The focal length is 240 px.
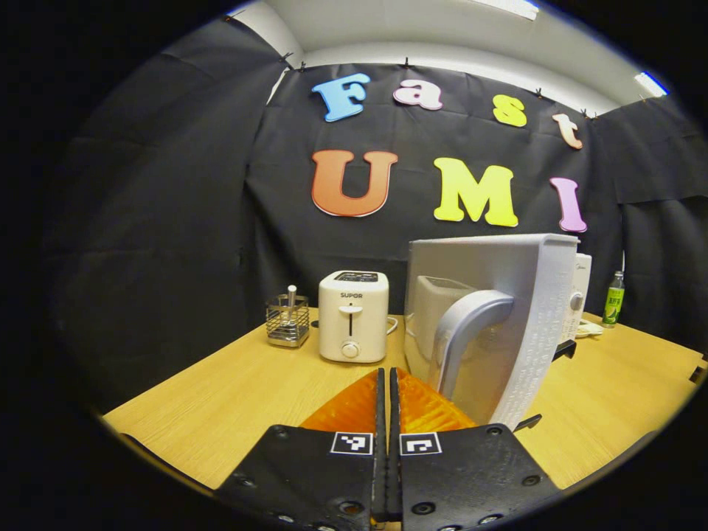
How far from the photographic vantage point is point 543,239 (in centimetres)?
9.1

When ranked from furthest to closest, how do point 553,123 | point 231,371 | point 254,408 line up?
point 553,123 → point 231,371 → point 254,408

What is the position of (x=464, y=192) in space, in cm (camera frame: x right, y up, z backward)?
(39.9, 31.5, -76.6)

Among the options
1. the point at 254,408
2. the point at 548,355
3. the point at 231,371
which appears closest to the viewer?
the point at 548,355

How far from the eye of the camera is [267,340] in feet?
1.446

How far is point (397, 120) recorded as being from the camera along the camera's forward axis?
778 mm

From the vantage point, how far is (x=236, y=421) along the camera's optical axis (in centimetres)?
19.2

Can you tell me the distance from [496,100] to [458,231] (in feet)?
2.743

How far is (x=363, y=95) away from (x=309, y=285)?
930mm

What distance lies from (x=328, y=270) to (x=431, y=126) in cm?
76.7

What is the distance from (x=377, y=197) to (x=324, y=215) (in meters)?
0.195

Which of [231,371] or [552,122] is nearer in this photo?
[231,371]

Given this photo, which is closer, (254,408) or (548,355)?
(548,355)

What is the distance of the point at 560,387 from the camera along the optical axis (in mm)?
214

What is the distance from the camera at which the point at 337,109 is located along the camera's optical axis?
78.3cm

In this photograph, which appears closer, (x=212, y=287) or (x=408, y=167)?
(x=212, y=287)

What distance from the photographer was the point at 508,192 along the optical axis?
0.737m

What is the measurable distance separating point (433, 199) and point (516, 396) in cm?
79.1

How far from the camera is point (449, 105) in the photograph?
74.9cm

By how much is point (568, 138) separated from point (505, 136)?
45.2cm

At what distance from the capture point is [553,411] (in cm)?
16.7

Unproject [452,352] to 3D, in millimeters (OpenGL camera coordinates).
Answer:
(54, -57, -117)

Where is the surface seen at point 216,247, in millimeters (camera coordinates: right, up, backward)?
(-458, 67, -681)
